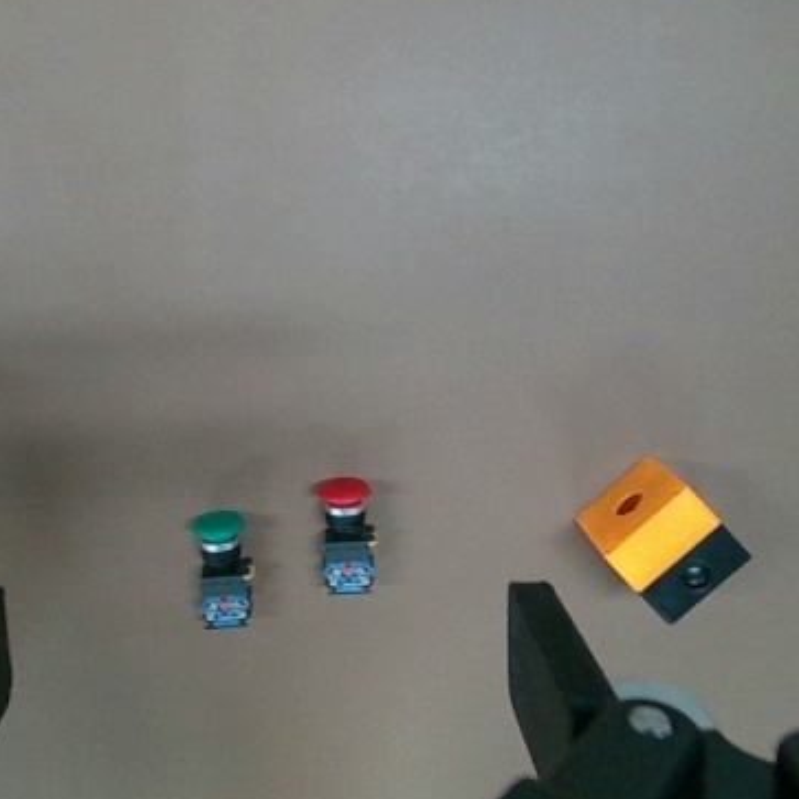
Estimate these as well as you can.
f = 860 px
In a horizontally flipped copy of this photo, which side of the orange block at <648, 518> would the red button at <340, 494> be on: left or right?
right
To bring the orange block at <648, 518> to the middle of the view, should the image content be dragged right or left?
left
